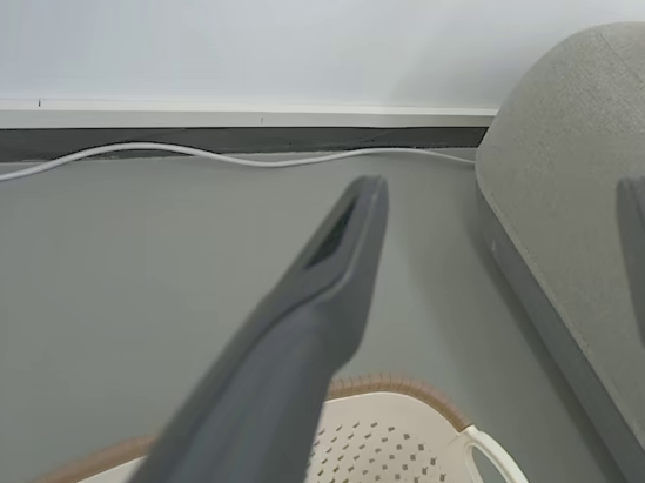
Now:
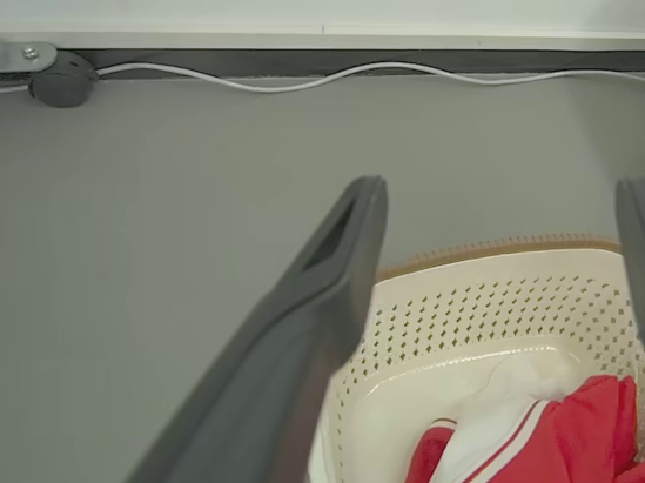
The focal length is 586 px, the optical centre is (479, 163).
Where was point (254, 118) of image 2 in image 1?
out of view
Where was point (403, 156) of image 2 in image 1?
[149, 265]
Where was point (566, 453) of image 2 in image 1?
out of view
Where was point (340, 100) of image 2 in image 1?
[65, 192]
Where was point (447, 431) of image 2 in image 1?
out of view
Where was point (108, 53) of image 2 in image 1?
out of view
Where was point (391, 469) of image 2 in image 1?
out of view
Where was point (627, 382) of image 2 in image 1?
out of view
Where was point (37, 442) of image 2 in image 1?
out of view
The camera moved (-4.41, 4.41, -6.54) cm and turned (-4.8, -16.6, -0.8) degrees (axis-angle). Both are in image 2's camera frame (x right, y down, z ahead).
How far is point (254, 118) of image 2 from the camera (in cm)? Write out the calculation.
Same point in image 1: out of view, so can't triangulate
Estimated depth ≈ 57.7 cm
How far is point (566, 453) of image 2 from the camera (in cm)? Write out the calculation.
Same point in image 1: out of view, so can't triangulate
Estimated depth ≈ 36.7 cm
